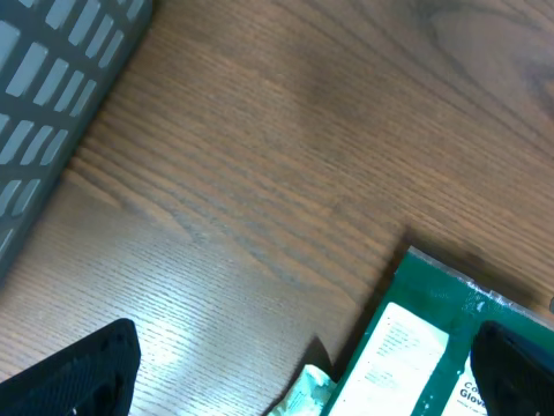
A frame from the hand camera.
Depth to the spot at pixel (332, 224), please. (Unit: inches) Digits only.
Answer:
12.1
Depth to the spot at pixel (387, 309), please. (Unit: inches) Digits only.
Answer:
10.9
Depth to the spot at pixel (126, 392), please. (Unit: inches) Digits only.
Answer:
3.7
